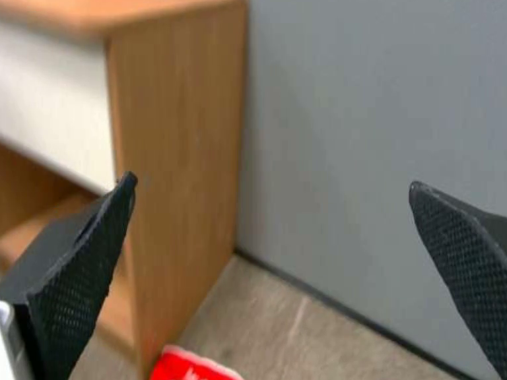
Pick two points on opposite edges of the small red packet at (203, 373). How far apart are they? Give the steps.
True size: about 14.5 cm
Edge pixels: (152, 372), (239, 375)
Size in the image = sqrt((239 - 152)^2 + (375 - 372)^2) = 87 px
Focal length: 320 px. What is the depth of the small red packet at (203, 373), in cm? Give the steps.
Distance from the camera = focal length * true size / size in the image = 320 * 14.5 / 87 = 53.3 cm
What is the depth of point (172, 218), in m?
0.494
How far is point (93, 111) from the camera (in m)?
0.360
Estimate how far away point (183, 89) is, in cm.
44.5
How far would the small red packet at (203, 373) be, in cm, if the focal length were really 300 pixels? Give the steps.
Distance from the camera = focal length * true size / size in the image = 300 * 14.5 / 87 = 50.0 cm
